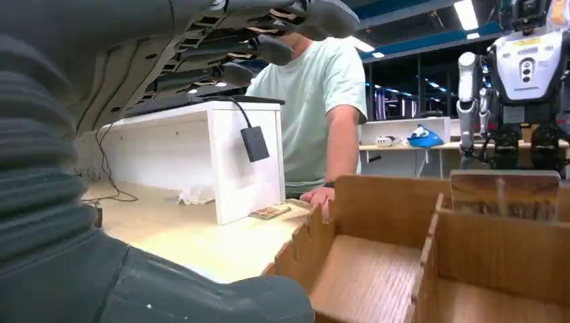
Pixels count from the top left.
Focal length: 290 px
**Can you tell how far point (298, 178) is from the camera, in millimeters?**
Maybe 1012 millimeters.

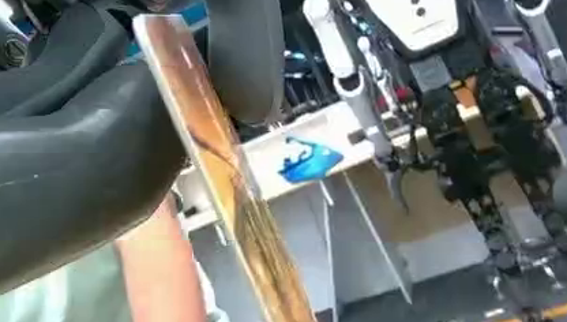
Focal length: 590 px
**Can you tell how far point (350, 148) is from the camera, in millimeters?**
Maybe 2743 millimeters.

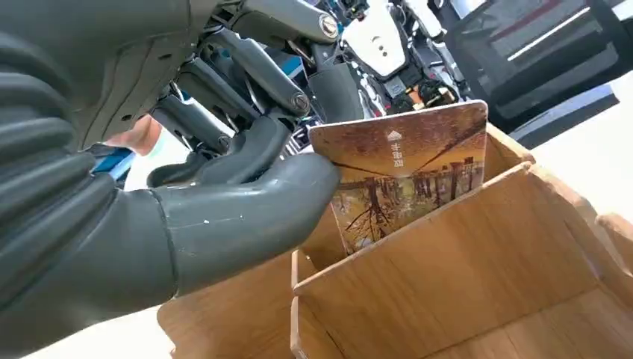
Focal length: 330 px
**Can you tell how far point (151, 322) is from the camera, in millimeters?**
Maybe 550 millimeters.

